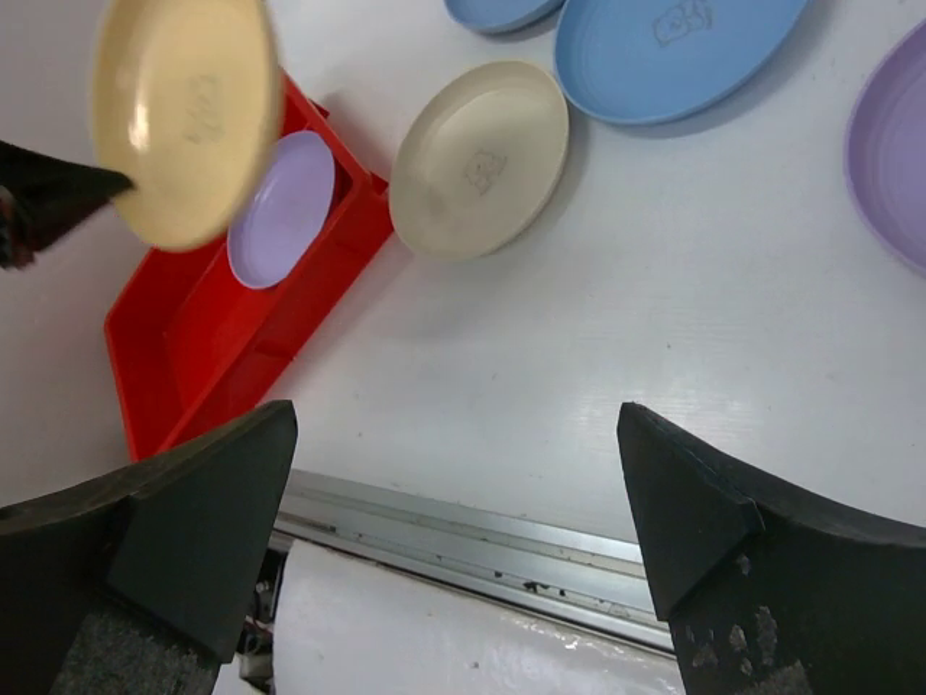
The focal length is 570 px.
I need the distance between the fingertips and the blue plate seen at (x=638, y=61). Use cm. Around 42.2 cm, I'd say.
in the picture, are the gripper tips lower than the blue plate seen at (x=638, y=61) Yes.
